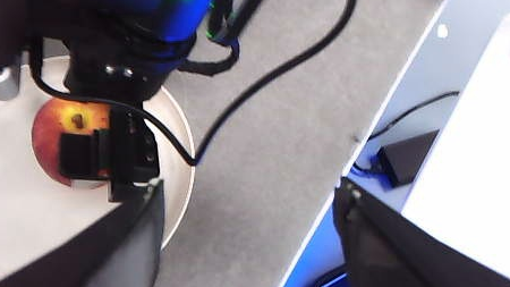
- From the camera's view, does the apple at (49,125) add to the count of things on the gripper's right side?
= no
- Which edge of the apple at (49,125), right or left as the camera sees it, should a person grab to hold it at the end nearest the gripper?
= right
